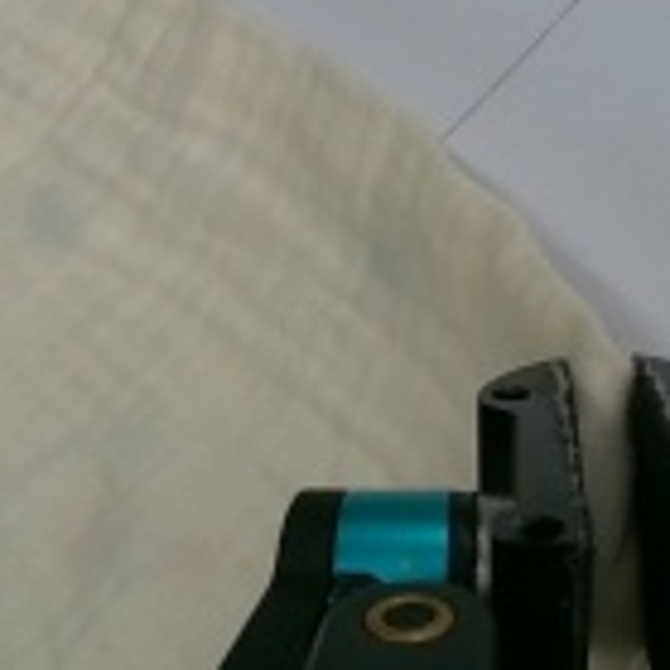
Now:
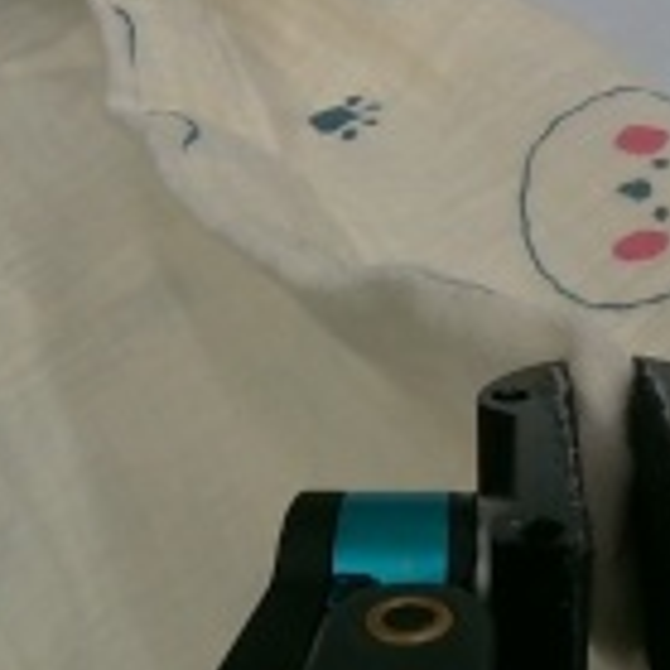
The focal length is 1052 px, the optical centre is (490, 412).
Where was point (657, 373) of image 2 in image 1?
on the gripper
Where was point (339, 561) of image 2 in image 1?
on the gripper
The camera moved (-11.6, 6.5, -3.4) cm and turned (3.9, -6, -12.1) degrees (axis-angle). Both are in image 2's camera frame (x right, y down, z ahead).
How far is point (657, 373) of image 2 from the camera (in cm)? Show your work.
In image 1: it moves with the camera, so can't triangulate
Estimated depth ≈ 10.6 cm
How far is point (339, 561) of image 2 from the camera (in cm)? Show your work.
In image 1: it moves with the camera, so can't triangulate
Estimated depth ≈ 8.2 cm
